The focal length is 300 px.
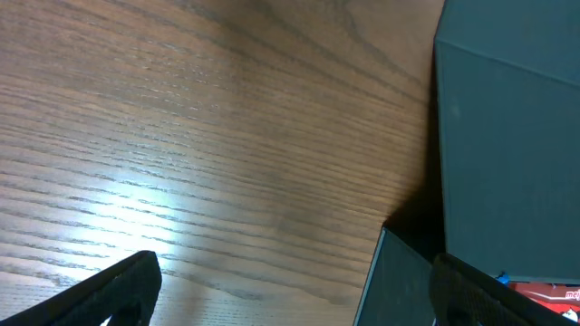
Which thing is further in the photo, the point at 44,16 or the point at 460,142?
the point at 460,142

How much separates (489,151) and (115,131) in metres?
0.27

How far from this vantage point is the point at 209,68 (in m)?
0.20

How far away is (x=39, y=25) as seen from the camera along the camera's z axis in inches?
6.91

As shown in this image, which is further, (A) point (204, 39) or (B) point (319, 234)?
(B) point (319, 234)

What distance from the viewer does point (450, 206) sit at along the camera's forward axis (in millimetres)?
203

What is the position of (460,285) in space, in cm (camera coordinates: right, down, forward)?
(4.5, 3.3, 7.8)

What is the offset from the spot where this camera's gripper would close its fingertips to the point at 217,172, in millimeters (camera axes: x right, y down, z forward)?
(-55, -27, 127)

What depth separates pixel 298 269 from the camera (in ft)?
0.85

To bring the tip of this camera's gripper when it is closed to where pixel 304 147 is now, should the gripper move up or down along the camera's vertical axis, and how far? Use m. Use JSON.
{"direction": "up", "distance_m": 0.047}

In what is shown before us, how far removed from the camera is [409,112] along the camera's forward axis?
0.25m

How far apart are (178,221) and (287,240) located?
90 millimetres

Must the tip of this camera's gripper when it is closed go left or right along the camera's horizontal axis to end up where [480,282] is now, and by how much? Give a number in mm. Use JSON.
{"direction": "right", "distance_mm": 48}

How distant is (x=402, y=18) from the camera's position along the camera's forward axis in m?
0.23

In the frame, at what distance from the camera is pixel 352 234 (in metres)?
0.26

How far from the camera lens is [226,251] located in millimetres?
239

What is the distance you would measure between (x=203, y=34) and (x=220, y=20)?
0.050 feet

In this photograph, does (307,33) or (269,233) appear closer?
(307,33)

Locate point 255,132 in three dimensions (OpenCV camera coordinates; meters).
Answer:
(-0.028, -0.023, 0.221)

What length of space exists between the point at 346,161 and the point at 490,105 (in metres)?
0.12

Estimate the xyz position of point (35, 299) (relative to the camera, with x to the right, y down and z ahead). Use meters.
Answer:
(-0.187, 0.099, 0.213)

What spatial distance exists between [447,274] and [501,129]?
0.20 m

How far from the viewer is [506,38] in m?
0.25

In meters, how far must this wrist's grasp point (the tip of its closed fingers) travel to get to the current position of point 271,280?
0.17

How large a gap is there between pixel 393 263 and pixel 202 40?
8.97 inches
